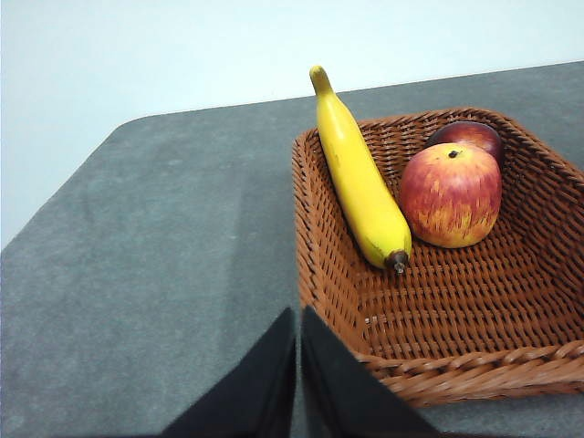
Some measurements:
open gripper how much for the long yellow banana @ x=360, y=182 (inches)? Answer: 1.5 in
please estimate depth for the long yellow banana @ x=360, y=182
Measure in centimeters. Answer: 31.9 cm
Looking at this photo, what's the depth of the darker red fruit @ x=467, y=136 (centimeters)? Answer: 32.7 cm
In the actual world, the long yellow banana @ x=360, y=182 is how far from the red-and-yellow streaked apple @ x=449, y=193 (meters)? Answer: 0.068 m
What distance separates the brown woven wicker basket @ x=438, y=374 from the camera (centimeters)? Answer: 17.0 cm
